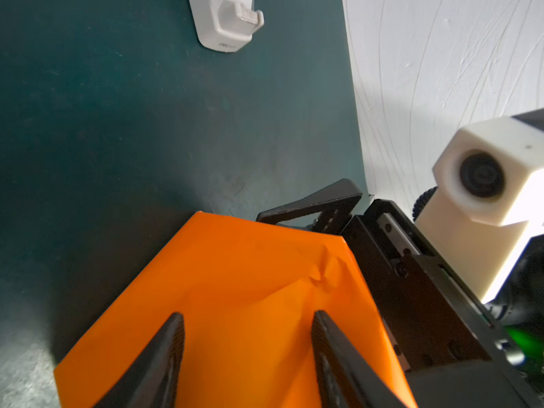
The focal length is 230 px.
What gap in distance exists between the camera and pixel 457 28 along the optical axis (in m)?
0.432

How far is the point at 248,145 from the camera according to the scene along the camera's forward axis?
254 millimetres

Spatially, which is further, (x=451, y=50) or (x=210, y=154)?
(x=451, y=50)

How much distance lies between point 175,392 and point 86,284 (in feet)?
0.334

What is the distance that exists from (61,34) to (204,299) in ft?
0.544

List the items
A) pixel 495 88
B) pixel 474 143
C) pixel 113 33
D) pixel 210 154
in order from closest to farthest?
pixel 474 143 < pixel 113 33 < pixel 210 154 < pixel 495 88

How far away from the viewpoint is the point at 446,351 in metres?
0.124

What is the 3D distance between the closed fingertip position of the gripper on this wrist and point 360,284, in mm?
54

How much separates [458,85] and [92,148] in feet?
1.972

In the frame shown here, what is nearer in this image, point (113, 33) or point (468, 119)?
point (113, 33)

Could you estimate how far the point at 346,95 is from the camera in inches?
18.89

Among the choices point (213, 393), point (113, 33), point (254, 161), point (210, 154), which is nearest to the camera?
point (213, 393)

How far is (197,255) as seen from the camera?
5.63 inches

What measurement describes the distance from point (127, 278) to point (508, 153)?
219 millimetres

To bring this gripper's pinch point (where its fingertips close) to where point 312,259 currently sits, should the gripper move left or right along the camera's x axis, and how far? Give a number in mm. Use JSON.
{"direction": "right", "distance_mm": 30}

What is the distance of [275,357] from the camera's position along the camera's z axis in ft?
0.302

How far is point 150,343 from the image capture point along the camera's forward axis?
7.3 cm

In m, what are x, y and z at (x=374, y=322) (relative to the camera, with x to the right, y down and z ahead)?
(0.041, 0.045, 0.098)

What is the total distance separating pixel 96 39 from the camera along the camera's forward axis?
13.3 centimetres

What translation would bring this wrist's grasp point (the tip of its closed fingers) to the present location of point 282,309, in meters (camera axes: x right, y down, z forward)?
(0.014, -0.004, 0.008)

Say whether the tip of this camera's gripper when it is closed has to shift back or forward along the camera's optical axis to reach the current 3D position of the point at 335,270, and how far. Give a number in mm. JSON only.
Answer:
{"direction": "forward", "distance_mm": 21}

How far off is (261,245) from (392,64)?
0.530 m

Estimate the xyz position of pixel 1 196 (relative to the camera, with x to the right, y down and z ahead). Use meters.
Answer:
(-0.142, -0.004, 0.104)

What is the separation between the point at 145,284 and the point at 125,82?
0.430ft

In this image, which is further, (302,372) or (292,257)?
(292,257)

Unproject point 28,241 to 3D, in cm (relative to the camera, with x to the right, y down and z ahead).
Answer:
(-13.6, 2.0, 11.4)

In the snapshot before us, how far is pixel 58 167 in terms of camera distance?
12.2 cm
